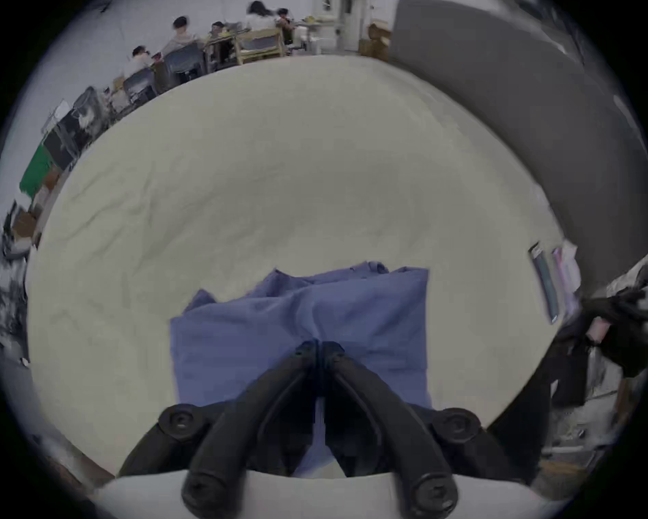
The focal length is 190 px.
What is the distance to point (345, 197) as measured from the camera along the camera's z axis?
231 mm

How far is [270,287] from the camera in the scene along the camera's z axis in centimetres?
18.2

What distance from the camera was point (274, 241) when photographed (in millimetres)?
203

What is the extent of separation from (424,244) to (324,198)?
5.27 inches

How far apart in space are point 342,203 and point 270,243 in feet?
0.321

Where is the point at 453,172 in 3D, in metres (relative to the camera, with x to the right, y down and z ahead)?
(0.233, -0.156, 0.278)

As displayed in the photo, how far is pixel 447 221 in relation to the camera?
232 mm

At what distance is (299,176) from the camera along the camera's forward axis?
0.790 ft

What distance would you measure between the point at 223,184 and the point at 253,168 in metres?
0.048

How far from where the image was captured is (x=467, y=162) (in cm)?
30.3

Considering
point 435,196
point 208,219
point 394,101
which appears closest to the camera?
point 208,219

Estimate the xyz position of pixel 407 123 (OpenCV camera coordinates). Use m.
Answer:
(0.181, -0.294, 0.331)

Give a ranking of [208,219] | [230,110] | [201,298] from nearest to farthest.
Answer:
[201,298], [208,219], [230,110]

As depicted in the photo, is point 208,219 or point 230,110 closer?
point 208,219

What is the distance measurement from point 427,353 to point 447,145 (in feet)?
1.340

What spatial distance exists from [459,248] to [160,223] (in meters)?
0.408

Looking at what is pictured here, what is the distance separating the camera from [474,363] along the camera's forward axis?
163mm

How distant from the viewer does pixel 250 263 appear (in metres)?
0.192

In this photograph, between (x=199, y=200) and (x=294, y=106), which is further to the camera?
(x=294, y=106)

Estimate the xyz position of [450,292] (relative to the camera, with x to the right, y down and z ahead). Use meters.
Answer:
(0.147, 0.039, 0.194)

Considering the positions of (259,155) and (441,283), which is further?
(259,155)

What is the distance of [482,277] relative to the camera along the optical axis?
0.205m

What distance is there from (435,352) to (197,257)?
280 mm
